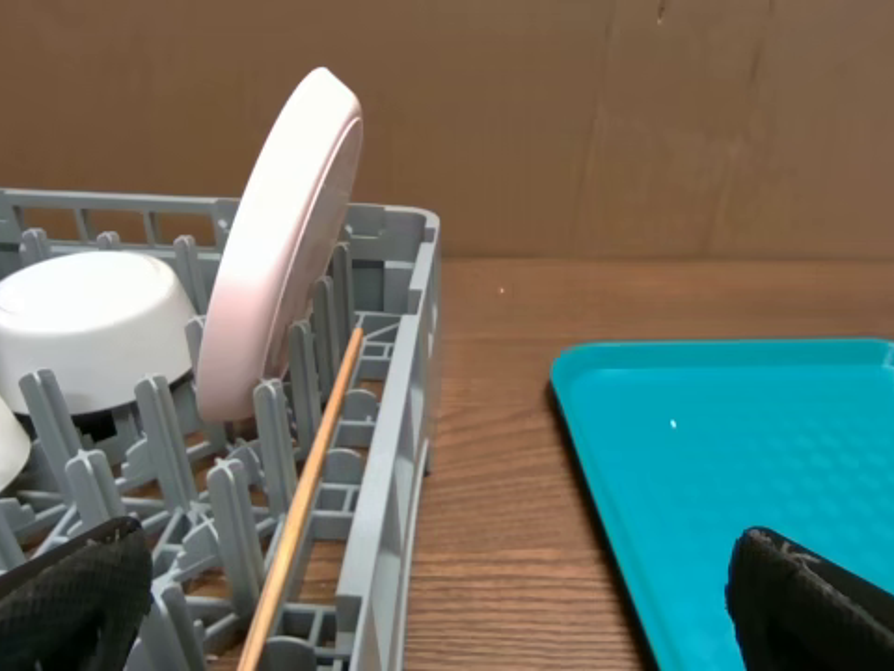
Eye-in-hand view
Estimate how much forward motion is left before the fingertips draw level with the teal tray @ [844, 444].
242 millimetres.
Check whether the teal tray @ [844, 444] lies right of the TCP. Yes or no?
Yes.
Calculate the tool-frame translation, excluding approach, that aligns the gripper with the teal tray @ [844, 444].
Right 255 millimetres, down 156 millimetres.
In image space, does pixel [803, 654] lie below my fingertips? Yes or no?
Yes.
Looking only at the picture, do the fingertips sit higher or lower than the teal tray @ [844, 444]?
Lower.
